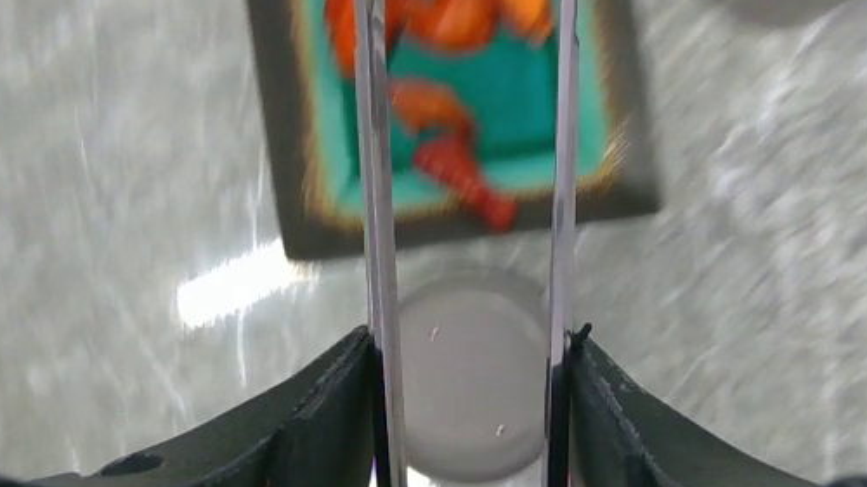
### Determine whether the shallow grey round dish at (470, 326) is within 40 centimeters of the end-effector fingertips. Write 1 for yes and 0 for no.
1

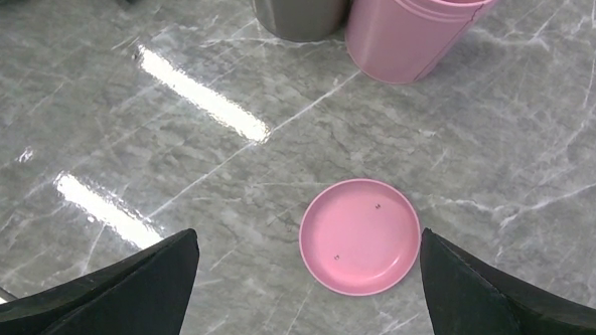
### Determine whether the pink round lid is within 14 centimeters of the end-effector fingertips. Write 1 for yes and 0 for no.
0

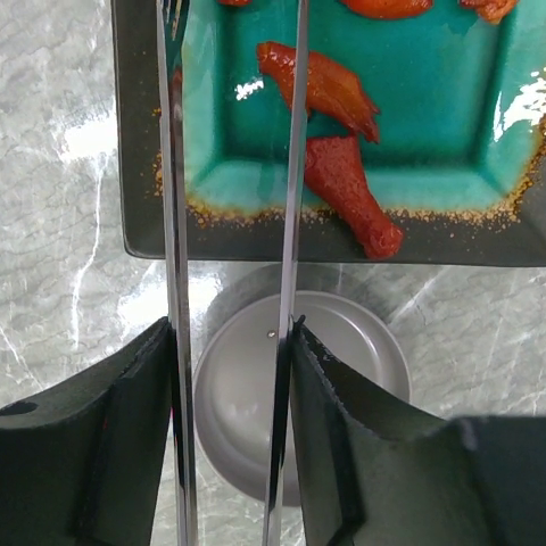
### Determine whether the shallow grey round dish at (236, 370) is within 20 centimeters of the end-effector fingertips. Write 1 for yes and 0 for no.
1

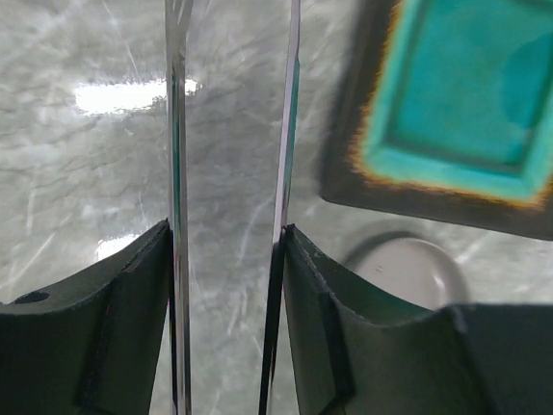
### Determine whether the square plate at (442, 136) is within 40 centimeters of the end-effector fingertips. Write 1 for yes and 0 for no.
1

